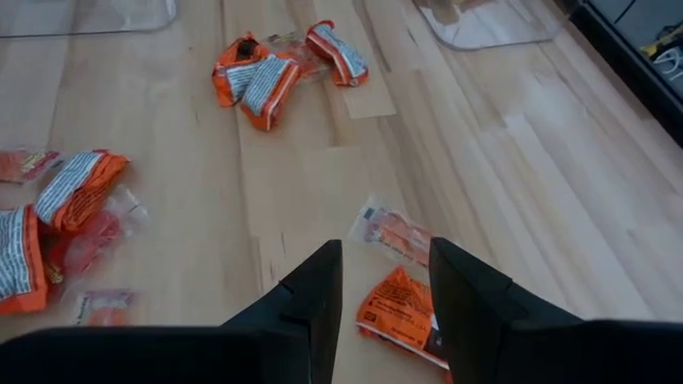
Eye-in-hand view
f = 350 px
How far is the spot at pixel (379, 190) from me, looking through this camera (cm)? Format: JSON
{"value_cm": 26.3}
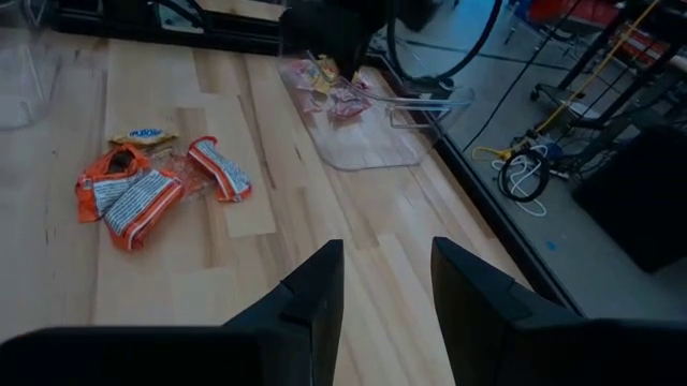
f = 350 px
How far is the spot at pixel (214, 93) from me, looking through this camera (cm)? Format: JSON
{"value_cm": 41.5}
